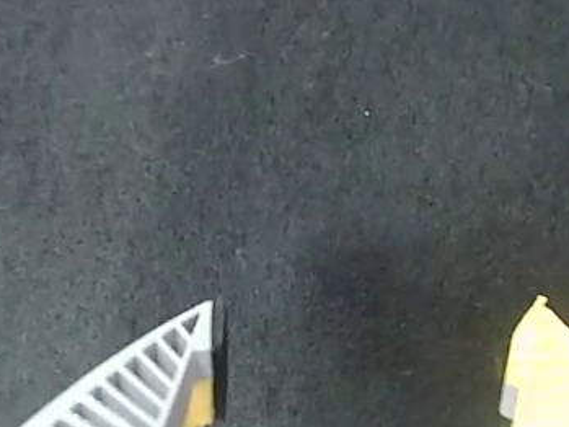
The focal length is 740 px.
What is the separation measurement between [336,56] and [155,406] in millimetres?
87

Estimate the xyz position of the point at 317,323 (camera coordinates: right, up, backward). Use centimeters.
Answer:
(0.7, -2.3, -15.7)

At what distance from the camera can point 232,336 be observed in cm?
15.9

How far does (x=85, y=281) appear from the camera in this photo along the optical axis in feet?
0.527

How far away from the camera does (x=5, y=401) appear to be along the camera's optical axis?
0.161 meters

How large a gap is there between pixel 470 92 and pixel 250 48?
0.155ft

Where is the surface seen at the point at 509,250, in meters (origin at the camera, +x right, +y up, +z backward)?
(0.046, -0.008, -0.155)

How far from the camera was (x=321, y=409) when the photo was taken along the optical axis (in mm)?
157

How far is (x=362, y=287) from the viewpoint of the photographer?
0.157 metres

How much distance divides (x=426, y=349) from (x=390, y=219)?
28 millimetres

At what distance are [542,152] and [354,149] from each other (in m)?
0.038

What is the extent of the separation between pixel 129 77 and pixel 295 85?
0.119ft

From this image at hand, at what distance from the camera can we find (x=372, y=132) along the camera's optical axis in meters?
0.157

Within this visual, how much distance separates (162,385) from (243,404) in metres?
0.055

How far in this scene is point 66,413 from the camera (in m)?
0.098

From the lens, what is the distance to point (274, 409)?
158mm

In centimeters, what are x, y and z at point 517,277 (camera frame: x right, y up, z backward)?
(4.8, -1.3, -15.5)

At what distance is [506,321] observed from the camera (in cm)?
15.5
